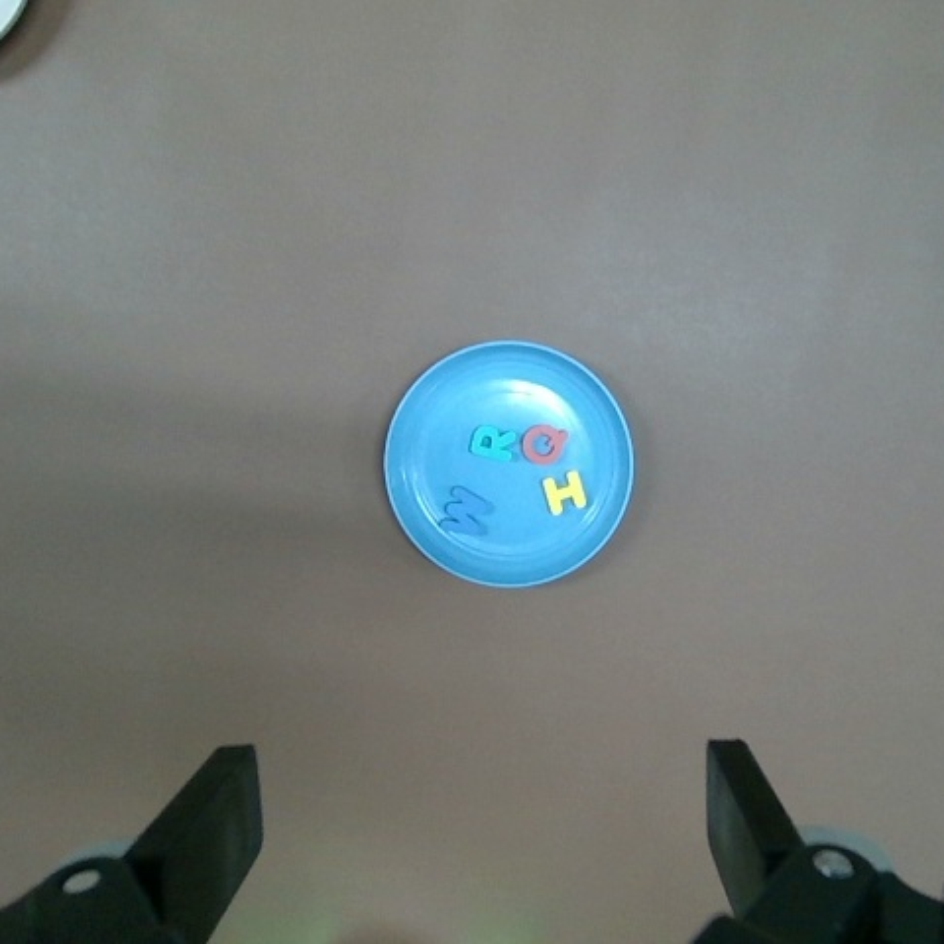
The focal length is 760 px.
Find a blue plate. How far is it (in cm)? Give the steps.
Location: (506, 461)
Opposite edges: (384, 464), (632, 464)
Size in pixels = 632 - 384 = 248 px
Real size ~ 19.7 cm
Distance from the camera = focal length * real size / size in pixels = 760 * 19.7 / 248 = 60.4 cm
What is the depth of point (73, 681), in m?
0.656
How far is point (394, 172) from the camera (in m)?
0.592
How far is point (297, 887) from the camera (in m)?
0.687
